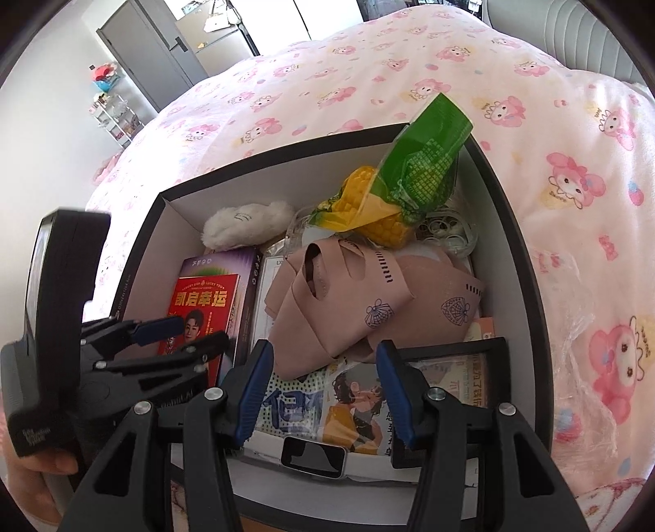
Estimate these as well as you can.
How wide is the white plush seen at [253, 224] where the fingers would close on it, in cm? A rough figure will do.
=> 4 cm
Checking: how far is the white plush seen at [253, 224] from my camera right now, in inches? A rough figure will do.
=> Roughly 9 in from the viewpoint.
